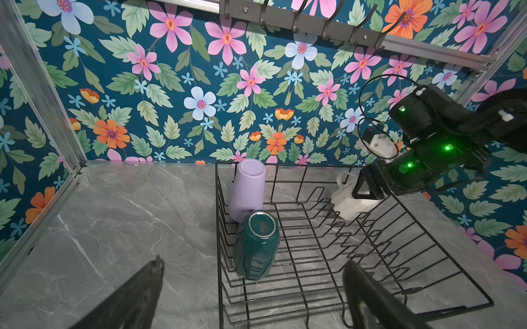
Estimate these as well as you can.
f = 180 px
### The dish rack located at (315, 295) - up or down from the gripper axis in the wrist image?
down

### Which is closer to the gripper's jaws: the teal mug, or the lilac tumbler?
teal mug

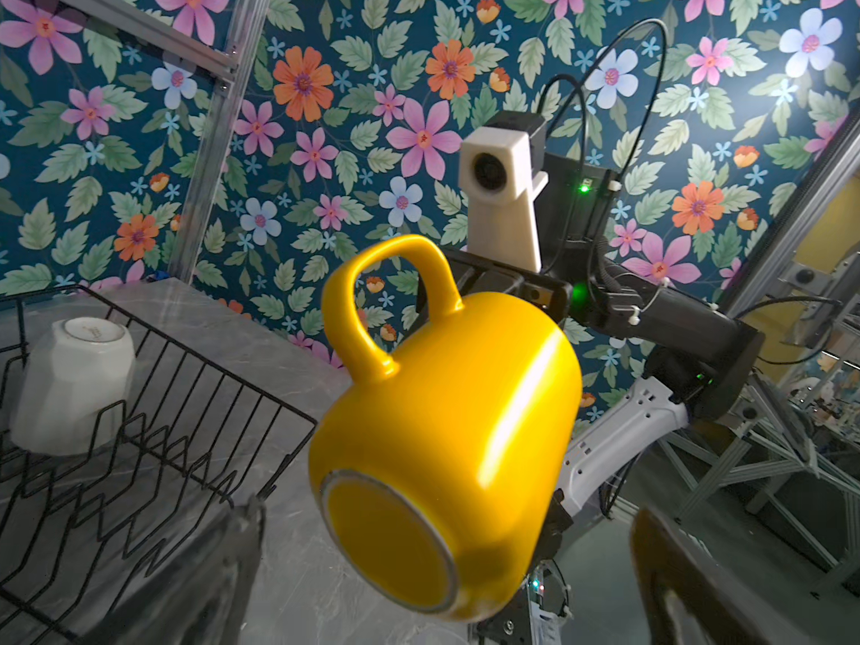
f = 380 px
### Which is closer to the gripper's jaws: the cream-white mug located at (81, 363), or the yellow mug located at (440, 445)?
yellow mug

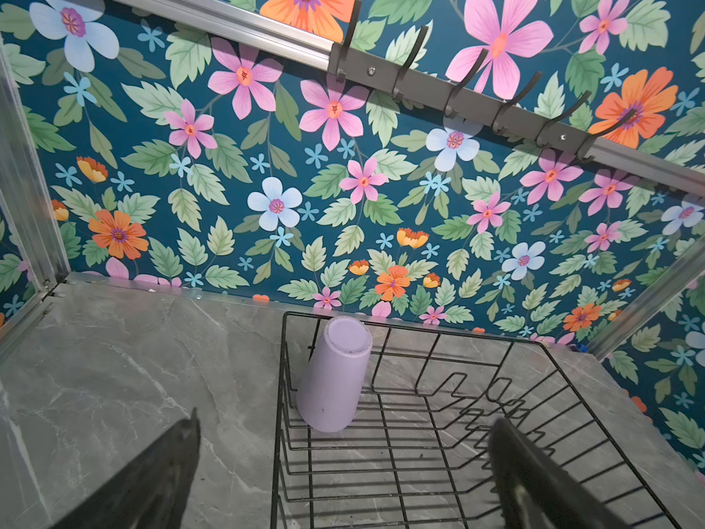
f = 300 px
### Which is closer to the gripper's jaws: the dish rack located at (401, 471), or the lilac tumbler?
lilac tumbler

